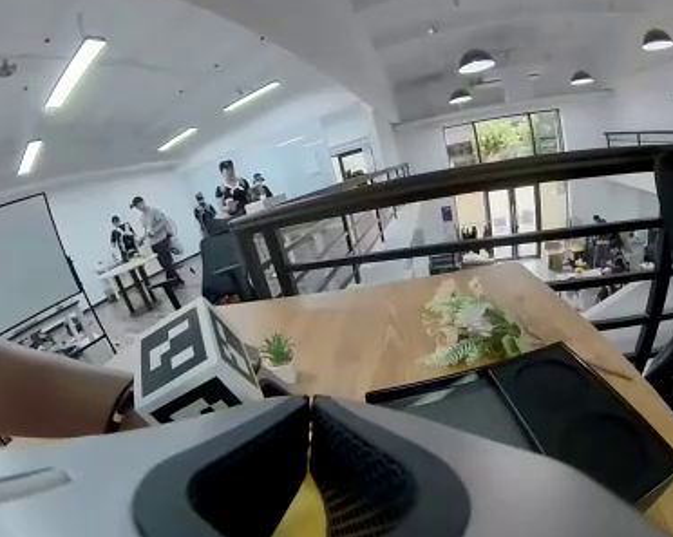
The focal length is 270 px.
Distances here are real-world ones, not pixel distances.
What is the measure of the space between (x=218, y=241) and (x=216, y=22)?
3.42 meters

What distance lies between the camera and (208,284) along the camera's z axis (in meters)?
1.80

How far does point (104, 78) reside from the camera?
2.81 meters

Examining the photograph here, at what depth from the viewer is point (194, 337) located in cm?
15.8

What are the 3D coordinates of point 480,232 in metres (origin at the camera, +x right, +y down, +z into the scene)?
(4.349, -1.084, 7.759)

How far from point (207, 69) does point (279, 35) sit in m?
3.54

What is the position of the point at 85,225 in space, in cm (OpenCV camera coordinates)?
(-530.3, -93.4, 443.3)

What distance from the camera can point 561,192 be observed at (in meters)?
6.54

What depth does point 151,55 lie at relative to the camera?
2877 millimetres

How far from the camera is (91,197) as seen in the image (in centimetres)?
453.2

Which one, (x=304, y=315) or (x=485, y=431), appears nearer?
(x=485, y=431)

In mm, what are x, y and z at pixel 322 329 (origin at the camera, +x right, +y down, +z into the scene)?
(-30, 142, 618)

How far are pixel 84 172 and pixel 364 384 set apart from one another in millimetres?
6894

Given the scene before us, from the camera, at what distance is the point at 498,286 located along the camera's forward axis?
59.9 cm

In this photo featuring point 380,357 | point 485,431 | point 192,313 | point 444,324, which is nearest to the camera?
point 192,313

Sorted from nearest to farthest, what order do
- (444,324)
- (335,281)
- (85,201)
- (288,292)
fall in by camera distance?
(444,324) → (288,292) → (335,281) → (85,201)

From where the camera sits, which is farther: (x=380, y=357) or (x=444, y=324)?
(x=380, y=357)

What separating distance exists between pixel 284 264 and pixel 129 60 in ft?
14.51

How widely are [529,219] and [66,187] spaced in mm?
11841

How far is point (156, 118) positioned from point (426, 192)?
6675mm

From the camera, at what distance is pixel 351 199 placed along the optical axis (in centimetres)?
86.6

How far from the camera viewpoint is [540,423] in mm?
201

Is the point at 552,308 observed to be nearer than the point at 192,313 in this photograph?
No
